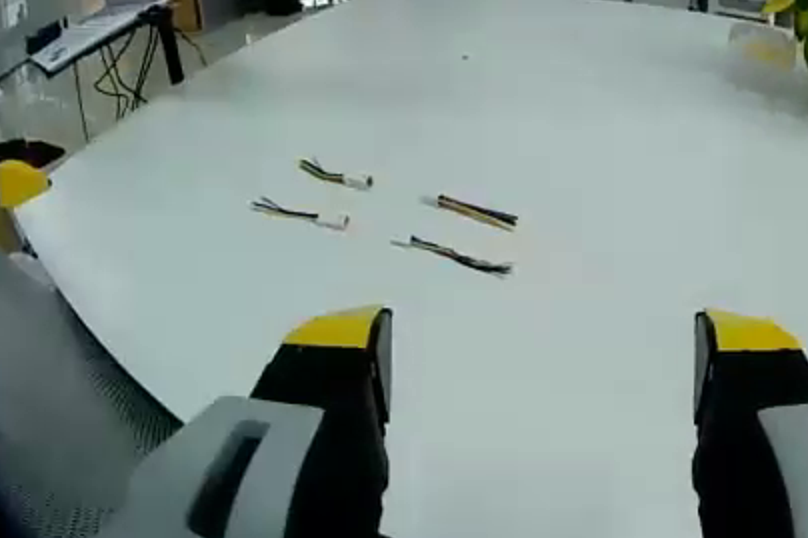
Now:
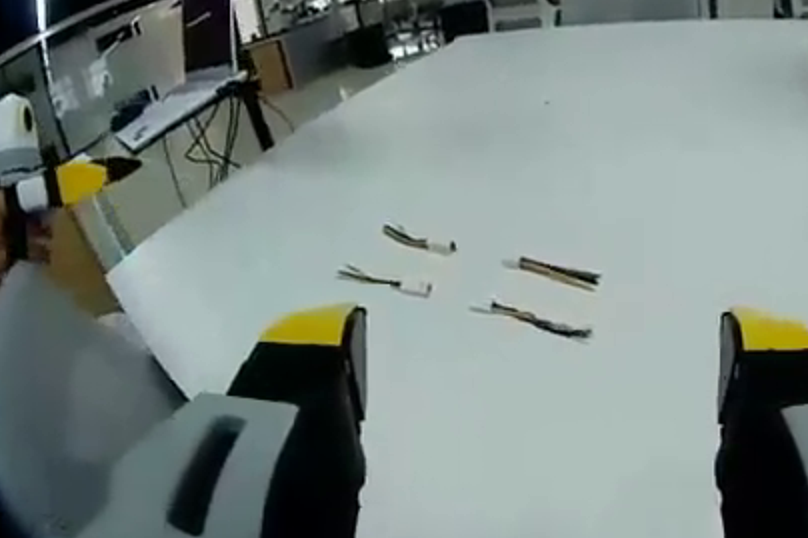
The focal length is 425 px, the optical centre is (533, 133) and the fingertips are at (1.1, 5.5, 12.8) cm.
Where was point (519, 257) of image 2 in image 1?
[437, 195]
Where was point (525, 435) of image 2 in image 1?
[451, 367]
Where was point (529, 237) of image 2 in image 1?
[448, 176]
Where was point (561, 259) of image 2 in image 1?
[478, 200]
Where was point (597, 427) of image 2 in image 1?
[522, 360]
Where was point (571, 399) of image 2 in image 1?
[494, 332]
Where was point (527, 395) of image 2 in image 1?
[450, 327]
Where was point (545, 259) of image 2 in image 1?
[463, 199]
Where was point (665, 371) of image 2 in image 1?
[585, 309]
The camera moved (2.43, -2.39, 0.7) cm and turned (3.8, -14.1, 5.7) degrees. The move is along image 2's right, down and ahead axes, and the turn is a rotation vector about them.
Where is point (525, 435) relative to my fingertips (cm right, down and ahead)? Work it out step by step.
Match in image 1: (451, 367)
Lens distortion: too large to triangulate
Depth: about 19.6 cm
Right of the camera: about -0.5 cm
Down from the camera: about 17.0 cm
Offset = (right, down, depth) - fingertips = (-0.5, 17.0, 19.6) - (1.1, 5.5, 12.8) = (-1.6, 11.5, 6.8) cm
Between the fingers? no
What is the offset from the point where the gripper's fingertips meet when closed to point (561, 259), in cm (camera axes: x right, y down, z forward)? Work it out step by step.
Match in image 1: (478, 200)
Lens distortion: small
Corrected for the turn = (478, 200) rotated by (-3.8, 14.1, -5.7) degrees = (591, 229)
Shift in x = 591 - 561 = 30 px
Pixels from centre = 591 - 533 = 58 px
Depth = (focal length * move right - pixels from centre * move ahead) / shift = (425 * 2.43 - 58 * 0.7) / 30 = (1032.75 - 40.6) / 30 = 992.15 / 30 = 33.1 cm
Right of the camera: about 2.2 cm
Down from the camera: about 10.1 cm
Offset = (right, down, depth) - fingertips = (2.2, 10.1, 33.1) - (1.1, 5.5, 12.8) = (1.1, 4.6, 20.3) cm
Between the fingers? no
